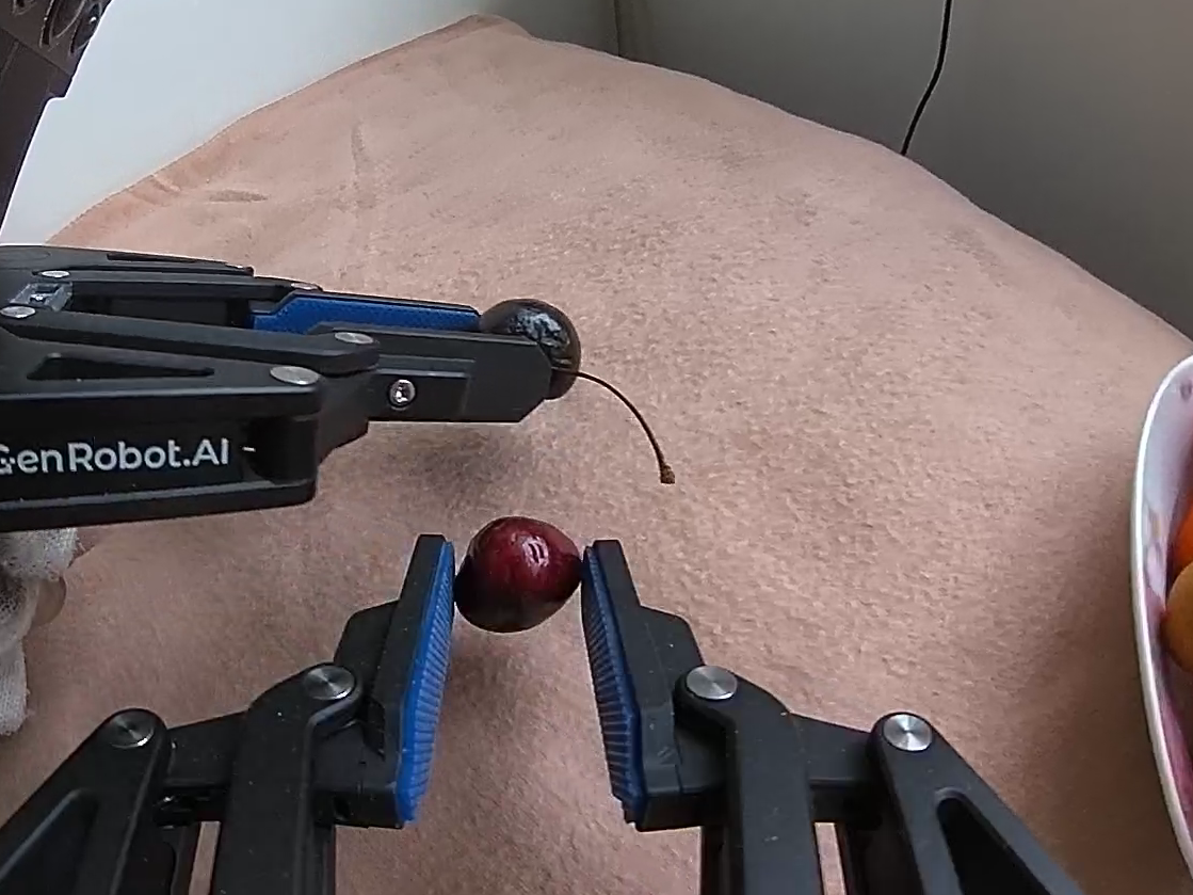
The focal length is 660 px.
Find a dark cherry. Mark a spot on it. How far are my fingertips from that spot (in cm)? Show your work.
Where the fingertips would meet: pixel (516, 572), depth ≈ 12.9 cm
Dark cherry: pixel (518, 573), depth ≈ 11.6 cm
Forward = object depth - fingertip depth = 11.6 - 12.9 = -1.3 cm
Right of the fingertips ≈ 0.0 cm
Down from the fingertips ≈ -0.4 cm
Straight-line distance = √(forward² + right² + down²) = √((-1.3)² + 0.0² + (-0.4)²) = 1.4 cm
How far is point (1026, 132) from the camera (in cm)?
26.8
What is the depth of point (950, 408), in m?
0.16
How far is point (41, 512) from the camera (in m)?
0.06
